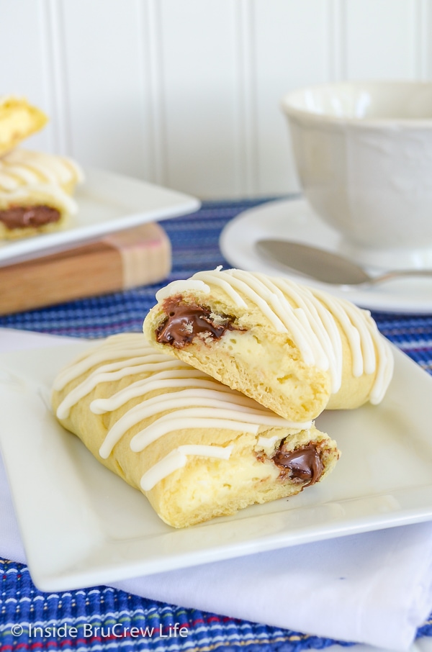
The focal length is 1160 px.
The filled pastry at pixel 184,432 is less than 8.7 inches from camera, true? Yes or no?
No

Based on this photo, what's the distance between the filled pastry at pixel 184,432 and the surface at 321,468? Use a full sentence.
Between the filled pastry at pixel 184,432 and the surface at 321,468, the distance is 1.7 inches.

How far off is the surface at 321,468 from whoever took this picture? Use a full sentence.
The photo places the surface at 321,468 at a depth of 14.0 inches.

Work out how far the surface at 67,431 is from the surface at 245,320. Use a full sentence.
The surface at 67,431 and the surface at 245,320 are 3.0 inches apart.

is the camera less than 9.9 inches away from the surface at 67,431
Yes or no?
No

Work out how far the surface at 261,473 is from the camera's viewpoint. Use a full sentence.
The depth of the surface at 261,473 is 13.9 inches.

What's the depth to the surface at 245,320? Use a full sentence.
The distance from the camera to the surface at 245,320 is 14.4 inches.

